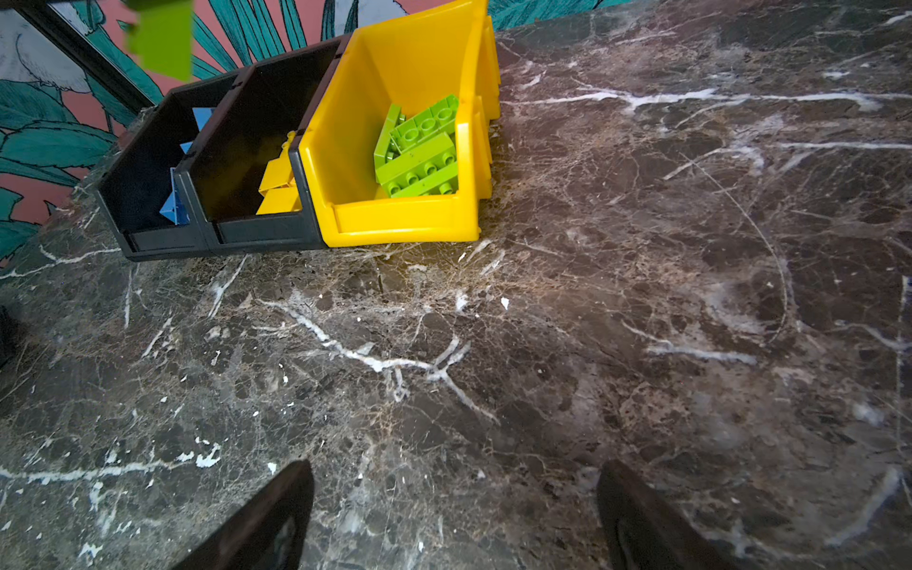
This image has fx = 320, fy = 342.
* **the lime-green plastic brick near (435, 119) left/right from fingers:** 1 cm left
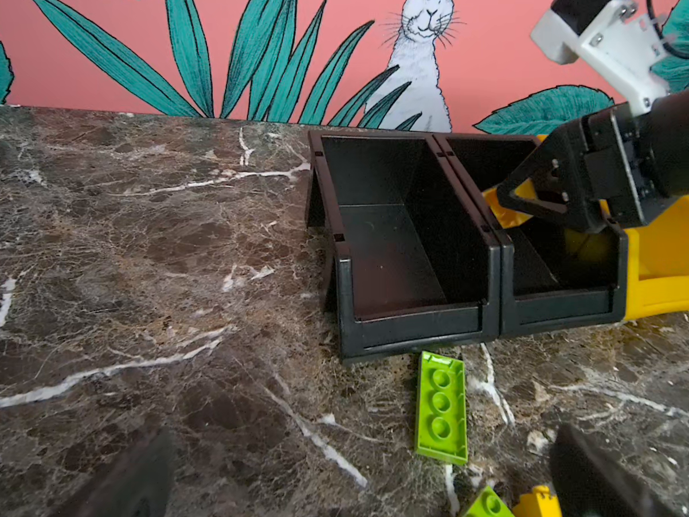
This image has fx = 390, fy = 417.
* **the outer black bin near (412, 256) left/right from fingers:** 6 cm right
